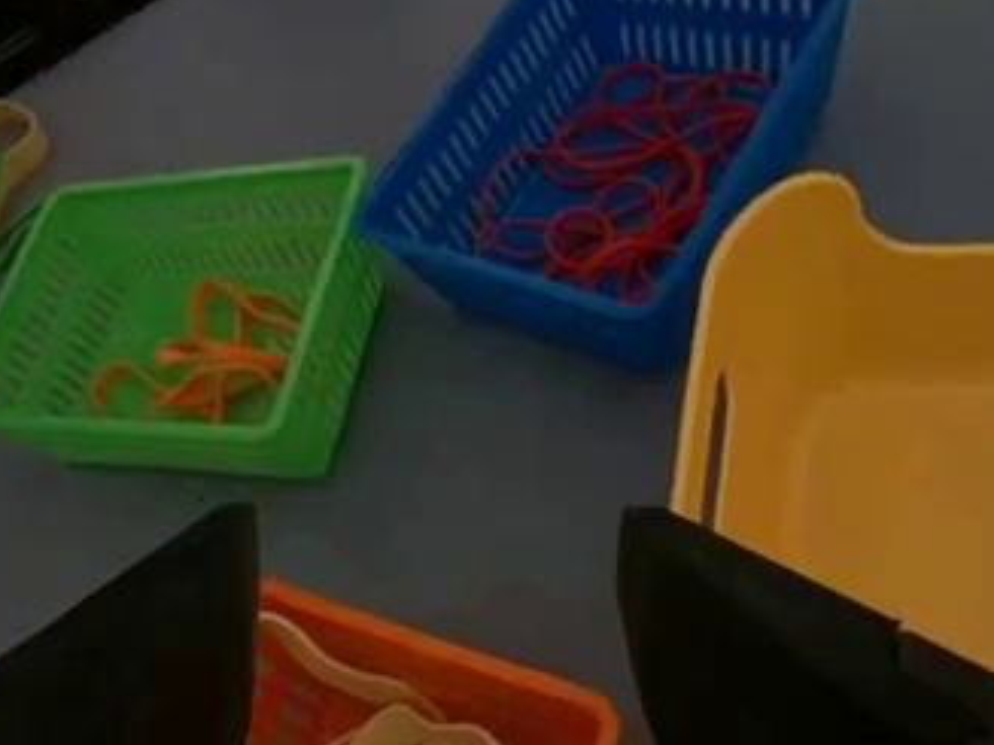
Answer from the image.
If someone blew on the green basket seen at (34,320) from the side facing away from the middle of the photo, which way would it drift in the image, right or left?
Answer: right
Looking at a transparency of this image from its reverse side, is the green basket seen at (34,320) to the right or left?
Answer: right
